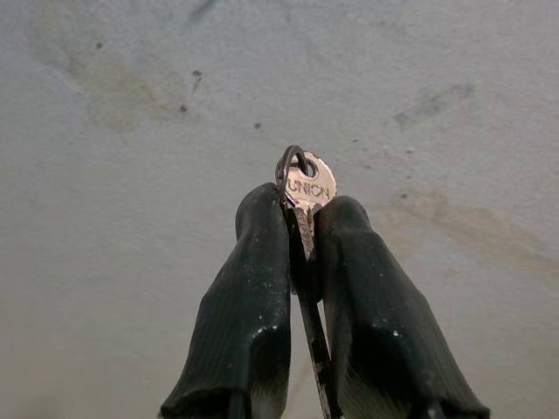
**Question:** Seen from the camera, which is farther off, pixel (x=121, y=360) or pixel (x=229, y=108)?
A: pixel (x=121, y=360)
B: pixel (x=229, y=108)
**Answer:** A

**Question:** What's the camera depth reading for the small silver metal key located at (x=307, y=187)?
A: 9.8 cm
B: 19.6 cm
C: 4.9 cm
**Answer:** A

**Question:** Quick sanity check: pixel (x=157, y=183) more than 10 cm out from the camera?
A: Yes
B: No
**Answer:** A

**Question:** i need the depth for pixel (x=96, y=177)
A: 67.9 cm
B: 16.7 cm
C: 42.6 cm
D: 26.7 cm
**Answer:** D

**Question:** Work out which of pixel (x=301, y=76) and pixel (x=169, y=168) is closer to the camera.
A: pixel (x=169, y=168)
B: pixel (x=301, y=76)
**Answer:** B

**Question:** How far would I have to move to get from pixel (x=500, y=162) to the small silver metal key located at (x=307, y=187) in a straight line?
A: 35.4 cm
B: 19.5 cm
**Answer:** B

